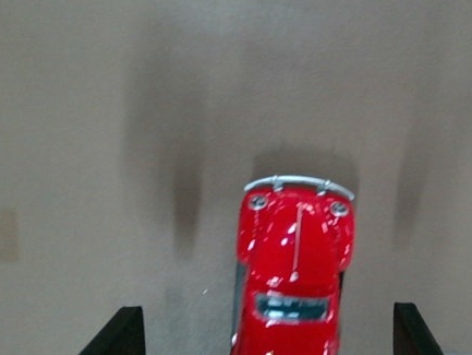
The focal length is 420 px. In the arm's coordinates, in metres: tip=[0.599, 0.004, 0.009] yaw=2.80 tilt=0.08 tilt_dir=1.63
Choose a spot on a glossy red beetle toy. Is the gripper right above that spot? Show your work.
Glossy red beetle toy: pixel (295, 241)
Where the gripper would land: (271, 313)
Error right in the picture ≈ 0.010 m
Error up in the picture ≈ 0.034 m
Picture right, in the arm's axes = (cos(yaw), sin(yaw)) = (cos(2.80), sin(2.80)) = (-0.942, 0.335)
Picture up, in the arm's axes = (-sin(yaw), cos(yaw)) = (-0.335, -0.942)
Move = error right × picture right + error up × picture up = 0.010 × (-0.942, 0.335) + 0.034 × (-0.335, -0.942) = (-0.021, -0.029) m
New position = tip + move = (0.599, 0.004) + (-0.021, -0.029) = (0.578, -0.025) m
Length of the move = √((-0.021)² + (-0.029)²) = 0.036 m
Lined up (within 0.02 m)? 0.036 ≥ 0.02, so no
